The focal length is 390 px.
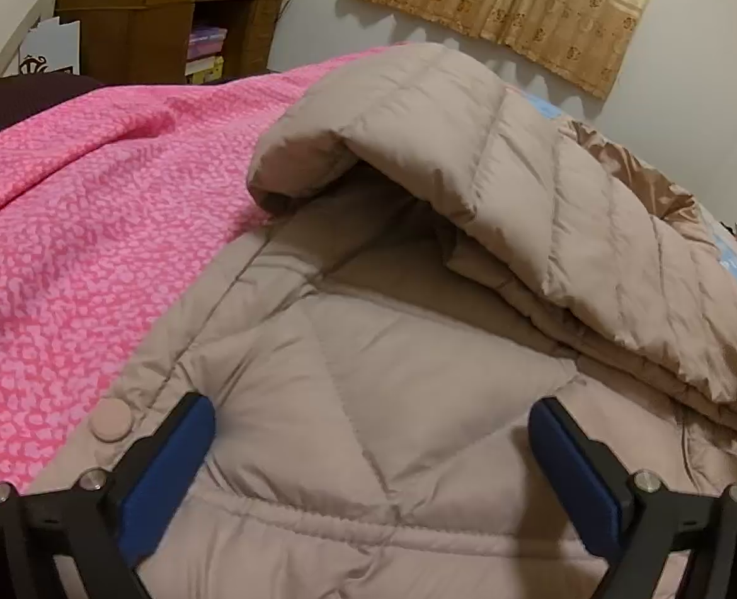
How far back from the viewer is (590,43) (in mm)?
1382

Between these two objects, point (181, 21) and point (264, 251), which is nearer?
point (264, 251)

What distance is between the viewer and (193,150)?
21.7 centimetres

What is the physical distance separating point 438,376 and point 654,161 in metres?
2.410

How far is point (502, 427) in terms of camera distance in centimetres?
11.7

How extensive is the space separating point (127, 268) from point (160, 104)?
14.9cm

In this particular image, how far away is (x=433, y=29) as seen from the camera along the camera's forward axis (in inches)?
64.03

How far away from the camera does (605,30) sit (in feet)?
4.281

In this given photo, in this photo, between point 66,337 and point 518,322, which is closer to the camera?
point 66,337

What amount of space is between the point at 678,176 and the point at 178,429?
2589 mm

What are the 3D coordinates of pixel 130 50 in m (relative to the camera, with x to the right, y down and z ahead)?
(-0.818, -0.844, 0.910)

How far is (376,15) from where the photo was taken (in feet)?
5.380

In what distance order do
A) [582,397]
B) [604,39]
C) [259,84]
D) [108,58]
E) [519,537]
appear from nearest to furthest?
[519,537]
[582,397]
[259,84]
[108,58]
[604,39]

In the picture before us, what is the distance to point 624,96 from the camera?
1.515 metres

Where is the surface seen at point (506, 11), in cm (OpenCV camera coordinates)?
(69.0, -143.3, 141.9)

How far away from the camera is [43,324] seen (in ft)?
0.366

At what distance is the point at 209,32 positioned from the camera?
132.3 centimetres

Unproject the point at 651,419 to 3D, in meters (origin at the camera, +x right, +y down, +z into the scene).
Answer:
(0.133, 0.058, 0.137)

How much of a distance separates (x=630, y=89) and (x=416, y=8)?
4.040 feet

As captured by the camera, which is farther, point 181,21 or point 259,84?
point 181,21

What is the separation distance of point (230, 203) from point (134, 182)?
6.0 cm

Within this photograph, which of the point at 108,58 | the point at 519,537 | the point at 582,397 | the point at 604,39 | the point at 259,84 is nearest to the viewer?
the point at 519,537

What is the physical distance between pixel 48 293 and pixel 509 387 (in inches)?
7.38
